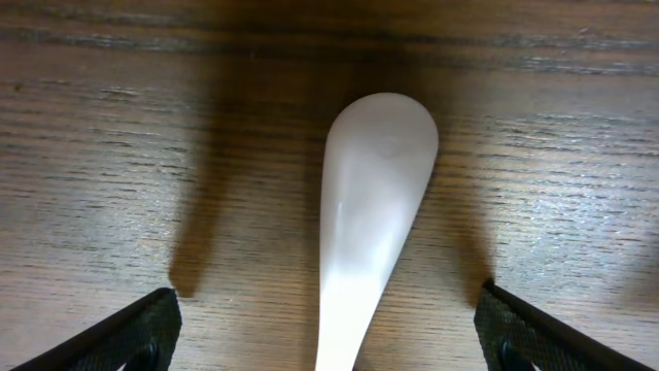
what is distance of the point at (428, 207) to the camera 0.080 m
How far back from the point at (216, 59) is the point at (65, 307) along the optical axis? 0.042 m
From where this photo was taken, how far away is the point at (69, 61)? 0.065 m
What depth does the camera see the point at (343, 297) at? 0.089 m
